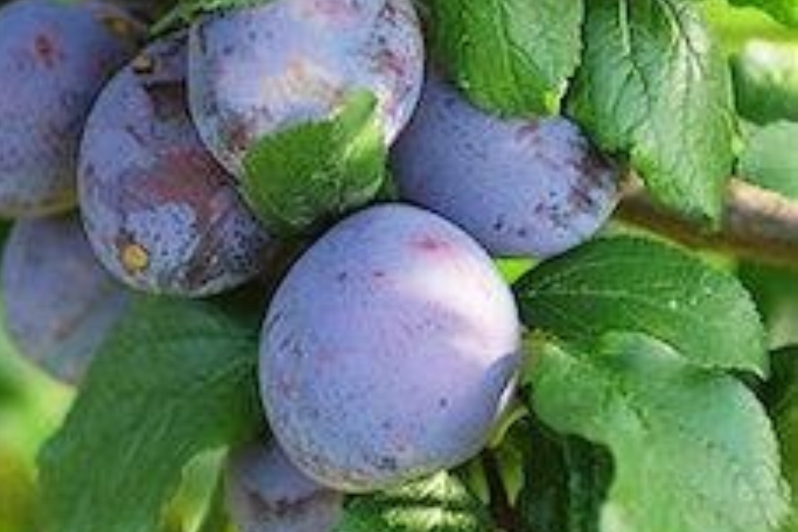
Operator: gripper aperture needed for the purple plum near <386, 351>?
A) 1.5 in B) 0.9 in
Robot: A) 1.5 in
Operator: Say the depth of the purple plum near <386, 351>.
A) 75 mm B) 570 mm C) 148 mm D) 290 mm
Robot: B) 570 mm
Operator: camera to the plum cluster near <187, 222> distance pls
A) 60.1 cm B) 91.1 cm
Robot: A) 60.1 cm
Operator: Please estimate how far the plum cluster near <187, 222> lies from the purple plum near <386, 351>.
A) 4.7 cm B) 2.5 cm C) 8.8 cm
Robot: A) 4.7 cm
